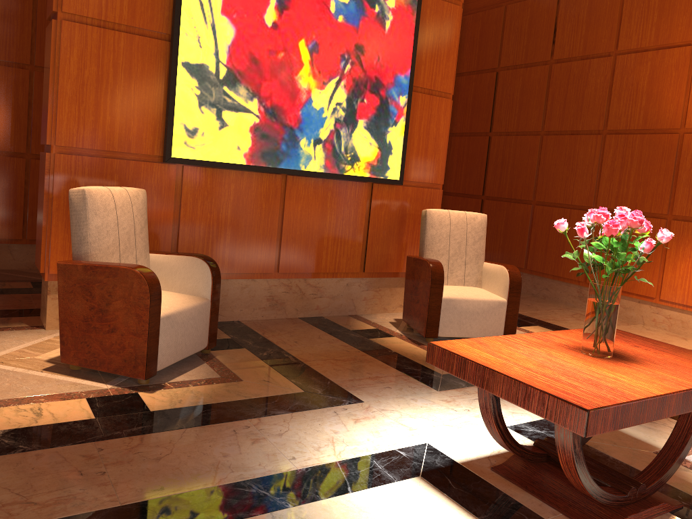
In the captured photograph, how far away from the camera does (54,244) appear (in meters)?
3.74

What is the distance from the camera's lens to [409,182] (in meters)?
5.20

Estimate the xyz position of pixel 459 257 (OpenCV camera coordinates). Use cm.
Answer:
(91, 17, 480)

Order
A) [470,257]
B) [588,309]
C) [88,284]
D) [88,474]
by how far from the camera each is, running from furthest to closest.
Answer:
[470,257] → [88,284] → [588,309] → [88,474]

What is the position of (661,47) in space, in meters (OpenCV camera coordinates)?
(3.02, -1.80, 5.73)

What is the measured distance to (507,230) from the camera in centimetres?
726

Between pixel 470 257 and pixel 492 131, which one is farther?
pixel 492 131

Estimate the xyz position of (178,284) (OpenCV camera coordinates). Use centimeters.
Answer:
(-101, 30, 360)

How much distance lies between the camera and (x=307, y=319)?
4.74 metres

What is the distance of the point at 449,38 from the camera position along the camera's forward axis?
5192mm

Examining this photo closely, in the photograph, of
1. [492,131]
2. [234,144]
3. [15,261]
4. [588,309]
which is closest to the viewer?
[588,309]

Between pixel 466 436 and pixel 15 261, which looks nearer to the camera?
pixel 466 436

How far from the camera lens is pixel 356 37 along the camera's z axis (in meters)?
4.63

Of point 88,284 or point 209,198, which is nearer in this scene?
point 88,284

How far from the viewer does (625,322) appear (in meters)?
5.87

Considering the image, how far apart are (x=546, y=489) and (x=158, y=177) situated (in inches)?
118

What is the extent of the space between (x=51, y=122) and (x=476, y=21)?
5.81 metres

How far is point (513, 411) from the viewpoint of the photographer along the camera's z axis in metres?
3.16

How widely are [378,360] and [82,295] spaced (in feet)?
5.95

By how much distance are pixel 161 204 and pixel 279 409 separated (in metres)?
1.83

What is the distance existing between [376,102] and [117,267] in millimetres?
2591

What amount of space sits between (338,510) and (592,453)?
134 cm

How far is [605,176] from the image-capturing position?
6171mm
